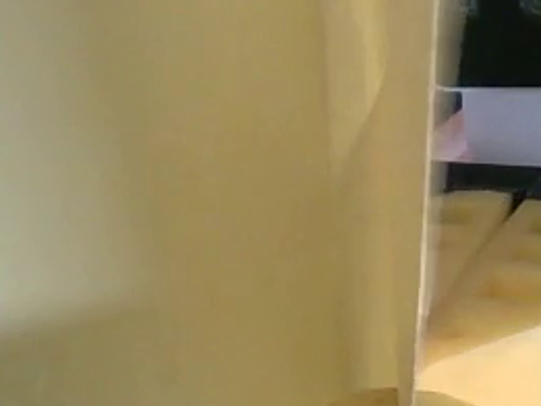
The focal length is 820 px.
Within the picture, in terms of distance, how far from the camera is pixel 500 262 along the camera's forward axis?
5.45 inches

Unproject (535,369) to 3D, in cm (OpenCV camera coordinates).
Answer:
(3.9, 2.5, 11.9)

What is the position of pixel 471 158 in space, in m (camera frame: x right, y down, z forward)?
(0.049, -0.011, 0.197)

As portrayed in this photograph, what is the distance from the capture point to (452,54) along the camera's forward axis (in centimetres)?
18.4

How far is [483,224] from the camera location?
0.153 metres

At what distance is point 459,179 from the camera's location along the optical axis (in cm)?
18.4

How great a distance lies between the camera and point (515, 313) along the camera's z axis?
0.123 meters

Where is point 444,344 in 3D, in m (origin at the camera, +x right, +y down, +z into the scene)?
(0.025, 0.020, 0.118)

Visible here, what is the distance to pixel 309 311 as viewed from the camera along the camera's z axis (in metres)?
0.127

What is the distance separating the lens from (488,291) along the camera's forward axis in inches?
5.13

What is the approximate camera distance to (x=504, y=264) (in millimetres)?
137

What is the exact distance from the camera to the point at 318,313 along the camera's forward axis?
0.128 metres
